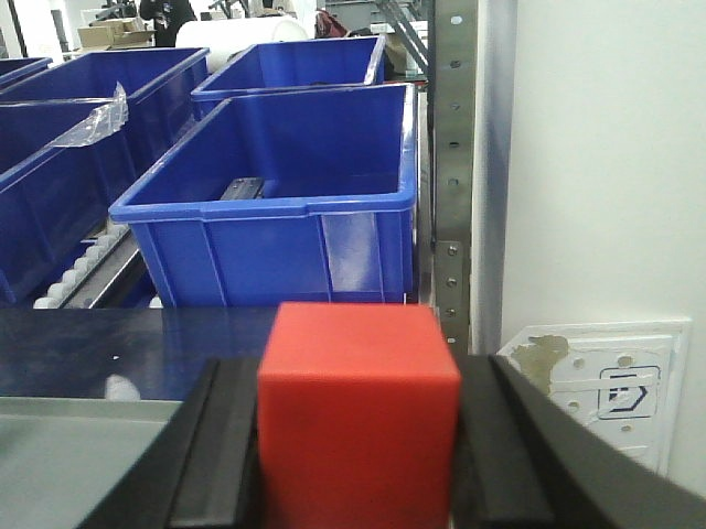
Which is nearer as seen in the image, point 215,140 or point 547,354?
point 547,354

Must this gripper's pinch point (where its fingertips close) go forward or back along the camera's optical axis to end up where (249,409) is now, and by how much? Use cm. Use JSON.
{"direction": "back", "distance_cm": 3.1}

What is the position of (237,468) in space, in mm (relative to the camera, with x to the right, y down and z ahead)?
(-16, 31, 77)

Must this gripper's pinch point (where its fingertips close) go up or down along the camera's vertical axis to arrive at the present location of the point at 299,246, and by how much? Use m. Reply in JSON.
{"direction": "up", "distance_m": 0.030}

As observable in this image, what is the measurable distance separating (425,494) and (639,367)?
2.867ft

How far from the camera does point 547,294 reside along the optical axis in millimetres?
825

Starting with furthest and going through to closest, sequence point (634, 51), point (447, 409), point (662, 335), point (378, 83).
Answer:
point (378, 83) → point (662, 335) → point (634, 51) → point (447, 409)

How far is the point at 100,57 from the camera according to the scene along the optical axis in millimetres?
1446

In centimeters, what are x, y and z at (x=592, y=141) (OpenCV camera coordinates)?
(31.9, -14.0, 73.6)

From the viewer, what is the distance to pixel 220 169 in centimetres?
91.2

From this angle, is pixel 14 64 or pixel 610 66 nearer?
pixel 610 66

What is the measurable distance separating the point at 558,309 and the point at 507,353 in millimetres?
102

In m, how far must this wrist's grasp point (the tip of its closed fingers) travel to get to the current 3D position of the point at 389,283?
0.522

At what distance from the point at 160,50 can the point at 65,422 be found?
1.178 metres

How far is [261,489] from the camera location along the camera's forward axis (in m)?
0.083

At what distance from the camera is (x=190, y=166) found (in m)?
0.804

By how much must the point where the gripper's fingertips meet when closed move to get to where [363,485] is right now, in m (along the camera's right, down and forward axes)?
(0.001, 0.008, -0.033)

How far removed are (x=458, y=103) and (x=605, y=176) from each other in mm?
247

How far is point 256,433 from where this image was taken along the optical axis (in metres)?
0.086

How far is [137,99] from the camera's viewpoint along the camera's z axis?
1048mm

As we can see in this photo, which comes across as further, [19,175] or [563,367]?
[563,367]

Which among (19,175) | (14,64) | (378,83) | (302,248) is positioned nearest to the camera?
(302,248)

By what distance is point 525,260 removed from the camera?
813 millimetres

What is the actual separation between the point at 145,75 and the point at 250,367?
151.9cm

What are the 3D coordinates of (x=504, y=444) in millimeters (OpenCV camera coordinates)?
(23, 30, 83)

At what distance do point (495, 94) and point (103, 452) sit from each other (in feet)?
2.233

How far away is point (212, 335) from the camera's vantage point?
61.1cm
